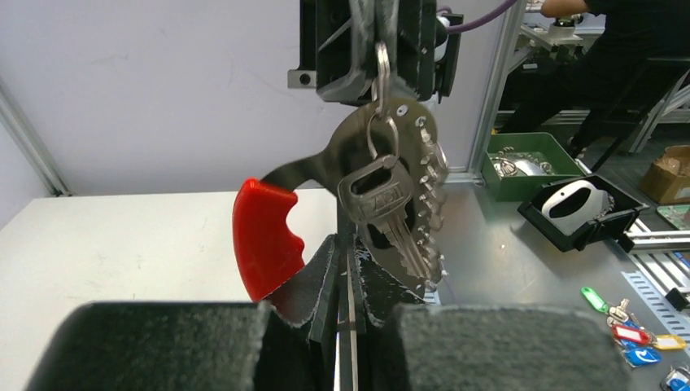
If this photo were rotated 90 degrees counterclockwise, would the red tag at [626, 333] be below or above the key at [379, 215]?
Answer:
Above.
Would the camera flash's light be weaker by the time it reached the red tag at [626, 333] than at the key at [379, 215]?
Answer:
No.
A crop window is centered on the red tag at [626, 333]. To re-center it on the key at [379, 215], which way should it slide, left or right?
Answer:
Left.
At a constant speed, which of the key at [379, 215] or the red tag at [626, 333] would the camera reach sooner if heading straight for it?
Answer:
The red tag.
